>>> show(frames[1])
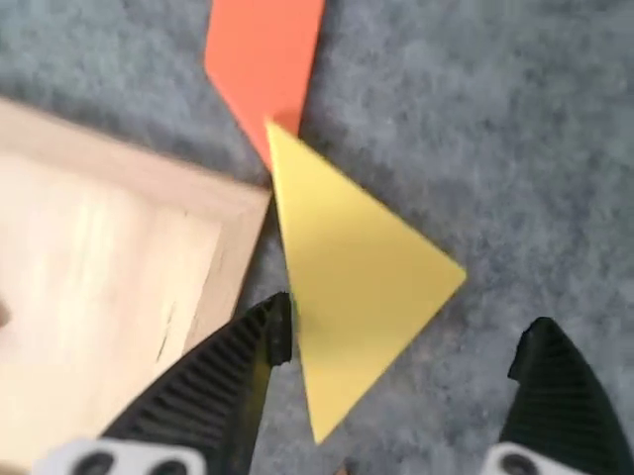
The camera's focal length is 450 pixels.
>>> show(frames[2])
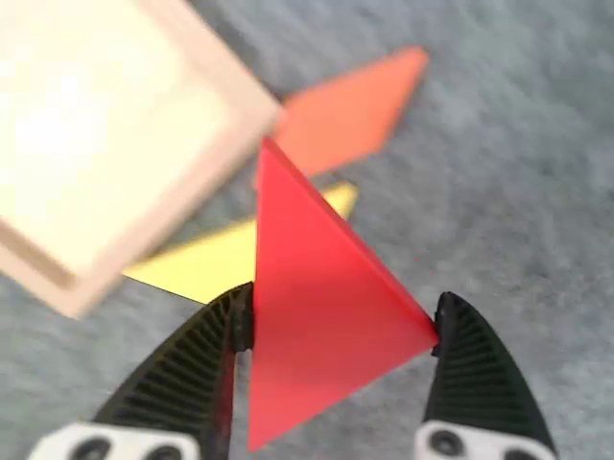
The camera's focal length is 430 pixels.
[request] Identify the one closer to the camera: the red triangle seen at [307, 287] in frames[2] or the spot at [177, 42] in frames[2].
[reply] the red triangle seen at [307, 287] in frames[2]
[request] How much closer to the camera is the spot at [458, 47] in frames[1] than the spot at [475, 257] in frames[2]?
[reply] 65 millimetres
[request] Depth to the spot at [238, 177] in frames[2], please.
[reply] around 169 millimetres
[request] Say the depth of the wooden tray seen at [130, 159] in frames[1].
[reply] around 120 millimetres
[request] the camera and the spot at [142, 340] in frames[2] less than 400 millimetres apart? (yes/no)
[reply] yes
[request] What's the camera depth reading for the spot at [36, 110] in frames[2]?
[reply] around 155 millimetres
